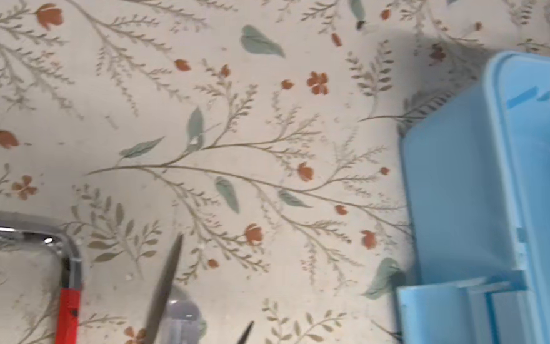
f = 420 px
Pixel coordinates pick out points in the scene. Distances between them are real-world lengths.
The distance of the spot at (x=331, y=35) from the spot at (x=200, y=13) is about 0.09 m.
Seen from the camera, of the spot at (x=425, y=182) and the spot at (x=463, y=69) the further one is the spot at (x=463, y=69).
Of the two, the spot at (x=331, y=35) and the spot at (x=200, y=13), the farther is the spot at (x=331, y=35).
The depth of the spot at (x=429, y=239) is 0.28 m.
From the lens, the spot at (x=277, y=294) is about 0.24 m away.
Relative to the camera, the spot at (x=233, y=139) sits at a depth of 0.26 m.
